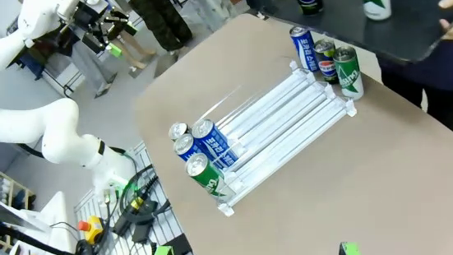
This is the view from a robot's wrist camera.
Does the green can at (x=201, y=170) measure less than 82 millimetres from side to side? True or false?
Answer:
True.
